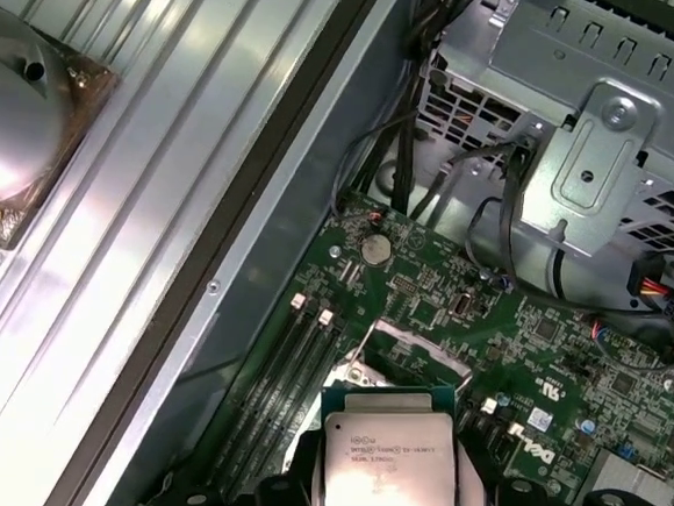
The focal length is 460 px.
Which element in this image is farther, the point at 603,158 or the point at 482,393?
the point at 482,393

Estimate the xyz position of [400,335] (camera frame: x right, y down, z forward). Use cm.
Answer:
(4.2, 5.4, 30.2)

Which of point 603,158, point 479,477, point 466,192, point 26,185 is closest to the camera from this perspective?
point 479,477

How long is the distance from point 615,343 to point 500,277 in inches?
3.40

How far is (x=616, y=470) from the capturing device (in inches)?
10.87

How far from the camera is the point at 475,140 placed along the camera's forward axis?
0.974 feet

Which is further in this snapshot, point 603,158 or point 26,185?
point 26,185

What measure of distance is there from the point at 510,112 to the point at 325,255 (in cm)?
14.4

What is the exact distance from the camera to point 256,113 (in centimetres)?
35.6

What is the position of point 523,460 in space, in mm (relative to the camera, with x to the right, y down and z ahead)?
(119, 132, 288)

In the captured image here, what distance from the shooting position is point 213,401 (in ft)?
0.998

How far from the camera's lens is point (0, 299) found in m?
0.357

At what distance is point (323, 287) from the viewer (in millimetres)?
310

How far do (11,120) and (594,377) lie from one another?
1.385 feet

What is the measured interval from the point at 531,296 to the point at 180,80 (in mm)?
303

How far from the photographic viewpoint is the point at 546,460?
0.287 m

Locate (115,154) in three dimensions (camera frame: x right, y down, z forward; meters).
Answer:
(-0.172, -0.077, 0.360)

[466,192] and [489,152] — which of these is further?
[466,192]

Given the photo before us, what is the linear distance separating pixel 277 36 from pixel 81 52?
155mm

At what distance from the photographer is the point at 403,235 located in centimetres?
31.0

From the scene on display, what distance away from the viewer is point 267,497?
0.355ft

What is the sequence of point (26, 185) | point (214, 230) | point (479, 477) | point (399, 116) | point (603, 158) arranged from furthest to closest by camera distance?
point (26, 185) > point (399, 116) > point (603, 158) > point (214, 230) > point (479, 477)

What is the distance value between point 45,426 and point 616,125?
42.5cm
